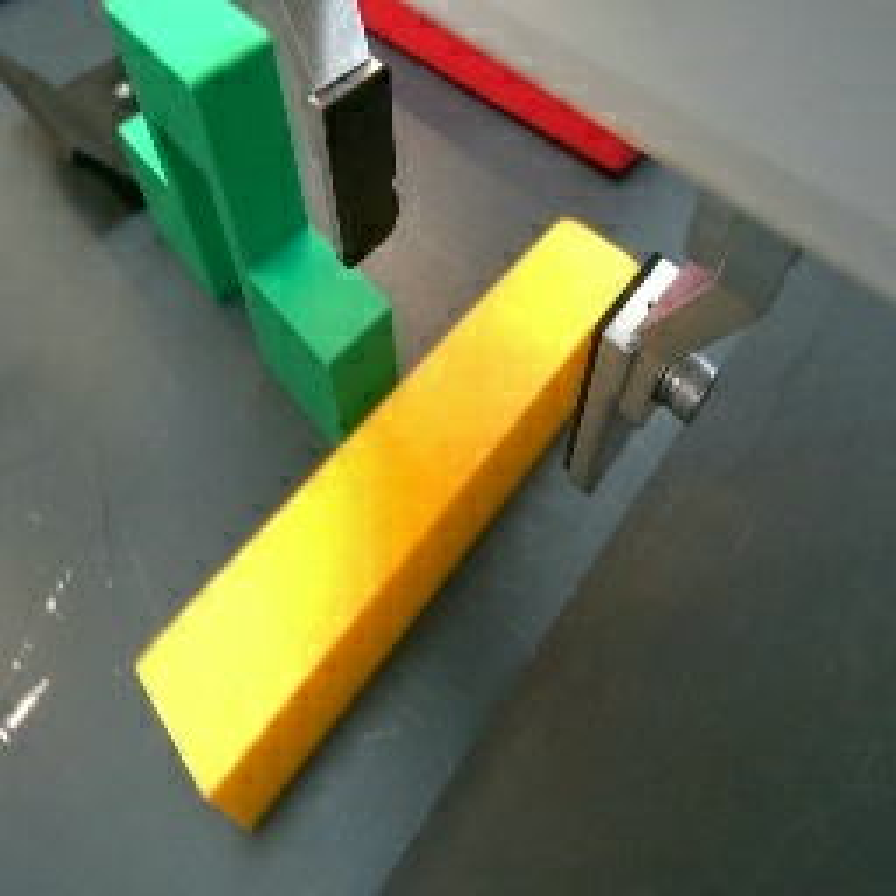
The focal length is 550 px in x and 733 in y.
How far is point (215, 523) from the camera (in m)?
0.21
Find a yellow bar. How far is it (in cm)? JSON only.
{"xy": [260, 666], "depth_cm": 14.8}
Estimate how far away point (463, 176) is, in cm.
30.4
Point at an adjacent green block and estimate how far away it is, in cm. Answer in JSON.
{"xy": [211, 155], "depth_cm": 17.6}
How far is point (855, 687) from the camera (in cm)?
10.5
